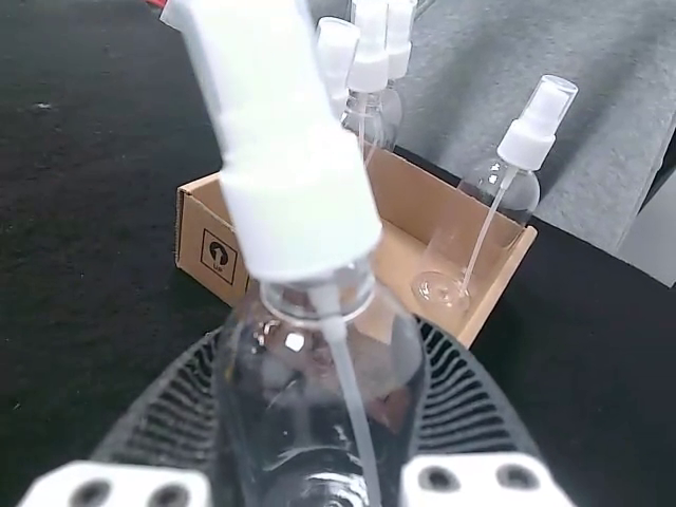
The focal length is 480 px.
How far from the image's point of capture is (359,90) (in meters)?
0.239

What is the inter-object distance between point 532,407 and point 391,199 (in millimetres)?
154

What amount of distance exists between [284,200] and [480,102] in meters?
0.426

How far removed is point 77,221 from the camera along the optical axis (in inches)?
10.63

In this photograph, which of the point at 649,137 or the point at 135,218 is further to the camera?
the point at 649,137

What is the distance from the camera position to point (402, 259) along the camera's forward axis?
312mm

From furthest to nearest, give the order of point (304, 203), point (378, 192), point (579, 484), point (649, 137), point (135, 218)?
point (649, 137) > point (378, 192) > point (135, 218) > point (579, 484) > point (304, 203)

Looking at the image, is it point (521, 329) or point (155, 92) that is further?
point (155, 92)

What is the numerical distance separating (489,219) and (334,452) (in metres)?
0.176

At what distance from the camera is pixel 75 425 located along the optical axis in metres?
0.189

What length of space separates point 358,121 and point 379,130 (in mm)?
17

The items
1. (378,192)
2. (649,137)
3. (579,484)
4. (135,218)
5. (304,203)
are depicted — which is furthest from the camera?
(649,137)

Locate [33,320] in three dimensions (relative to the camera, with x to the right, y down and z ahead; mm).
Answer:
(-135, 33, 218)

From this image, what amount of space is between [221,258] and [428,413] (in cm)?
15.7

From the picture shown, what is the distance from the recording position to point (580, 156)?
436 millimetres

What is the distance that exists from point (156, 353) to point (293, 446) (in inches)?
5.63

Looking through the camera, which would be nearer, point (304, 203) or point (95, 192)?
point (304, 203)

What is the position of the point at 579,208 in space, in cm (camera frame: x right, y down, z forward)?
(22.3, -3.5, 43.6)

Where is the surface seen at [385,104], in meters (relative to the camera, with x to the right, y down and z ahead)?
(0.028, -0.076, 0.256)

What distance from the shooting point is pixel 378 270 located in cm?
29.7

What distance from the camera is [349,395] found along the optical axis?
94 mm

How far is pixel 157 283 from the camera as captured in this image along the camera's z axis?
0.251 m

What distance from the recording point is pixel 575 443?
0.791 ft
